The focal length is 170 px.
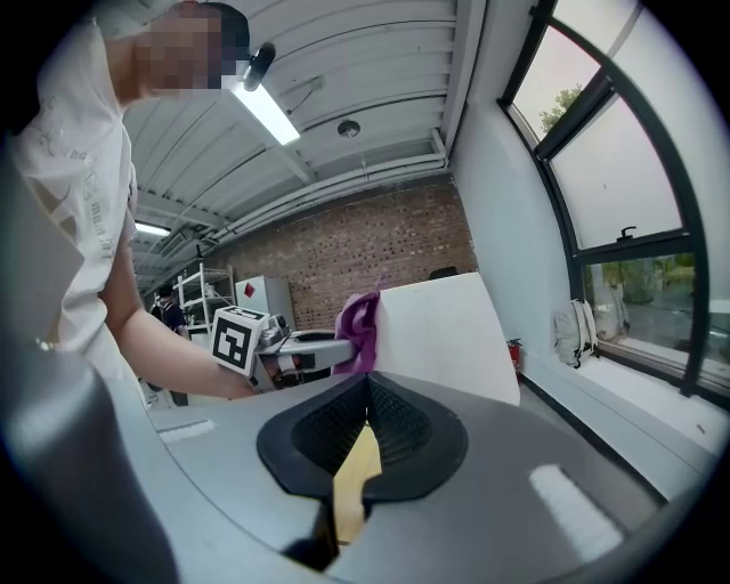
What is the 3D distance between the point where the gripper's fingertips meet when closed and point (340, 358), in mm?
102

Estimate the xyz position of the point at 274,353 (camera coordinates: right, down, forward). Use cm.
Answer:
(-10.7, 7.5, 17.7)

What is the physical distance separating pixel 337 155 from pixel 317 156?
0.812 feet

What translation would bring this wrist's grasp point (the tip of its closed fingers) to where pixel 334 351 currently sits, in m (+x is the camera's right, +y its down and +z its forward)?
(-0.033, 0.024, 0.092)

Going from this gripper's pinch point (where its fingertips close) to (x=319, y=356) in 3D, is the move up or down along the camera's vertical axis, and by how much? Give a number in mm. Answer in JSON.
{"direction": "down", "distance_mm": 29}

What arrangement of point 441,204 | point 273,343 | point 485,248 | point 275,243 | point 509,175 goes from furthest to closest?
point 275,243
point 441,204
point 485,248
point 509,175
point 273,343

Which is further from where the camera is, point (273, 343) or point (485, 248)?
point (485, 248)

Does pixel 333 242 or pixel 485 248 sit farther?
pixel 333 242

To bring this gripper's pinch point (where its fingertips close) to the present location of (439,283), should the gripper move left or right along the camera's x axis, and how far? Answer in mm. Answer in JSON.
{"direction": "right", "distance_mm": 86}

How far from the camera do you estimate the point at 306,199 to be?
210.7cm

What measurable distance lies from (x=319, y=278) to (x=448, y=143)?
2423mm

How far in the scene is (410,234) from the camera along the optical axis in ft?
6.97

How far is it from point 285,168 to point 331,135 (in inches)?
29.98

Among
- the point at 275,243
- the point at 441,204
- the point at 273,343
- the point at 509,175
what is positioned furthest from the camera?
the point at 275,243

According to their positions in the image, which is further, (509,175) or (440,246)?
(440,246)

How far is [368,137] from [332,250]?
4.959ft

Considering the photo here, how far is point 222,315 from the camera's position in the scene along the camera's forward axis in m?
0.17

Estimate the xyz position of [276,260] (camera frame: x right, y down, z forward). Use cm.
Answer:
(-143.1, -42.2, 249.6)

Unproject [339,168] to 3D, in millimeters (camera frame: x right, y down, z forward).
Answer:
(-405, -1675, 2122)

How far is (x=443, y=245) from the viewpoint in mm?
2046

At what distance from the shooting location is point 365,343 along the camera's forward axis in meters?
0.20

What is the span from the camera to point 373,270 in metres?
2.22

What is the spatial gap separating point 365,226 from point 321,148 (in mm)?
1132

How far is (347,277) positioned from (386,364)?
2.14 metres

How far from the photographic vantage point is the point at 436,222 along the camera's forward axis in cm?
205.9

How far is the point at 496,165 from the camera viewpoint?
3.550 ft

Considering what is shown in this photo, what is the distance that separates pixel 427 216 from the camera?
208.0 centimetres
